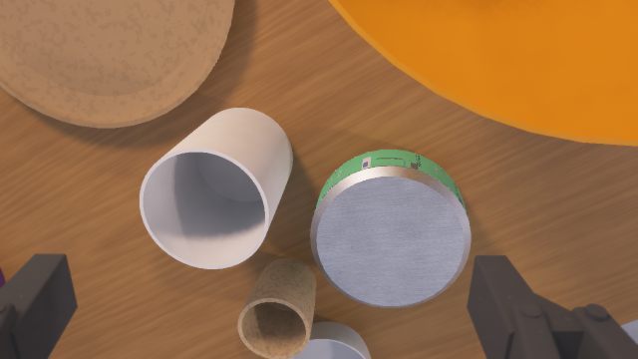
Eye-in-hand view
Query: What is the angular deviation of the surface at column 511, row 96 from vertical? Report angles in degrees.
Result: 18°.
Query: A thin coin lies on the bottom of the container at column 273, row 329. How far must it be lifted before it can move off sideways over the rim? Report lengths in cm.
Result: 4.1cm.
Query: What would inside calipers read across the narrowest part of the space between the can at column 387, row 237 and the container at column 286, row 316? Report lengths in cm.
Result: 1.6cm.
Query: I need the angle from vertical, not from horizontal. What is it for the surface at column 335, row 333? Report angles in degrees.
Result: 8°.
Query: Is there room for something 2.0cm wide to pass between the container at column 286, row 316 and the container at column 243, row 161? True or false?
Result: True.
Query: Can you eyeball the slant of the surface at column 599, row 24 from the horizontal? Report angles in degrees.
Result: 58°.
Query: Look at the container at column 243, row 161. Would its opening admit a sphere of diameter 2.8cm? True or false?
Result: True.
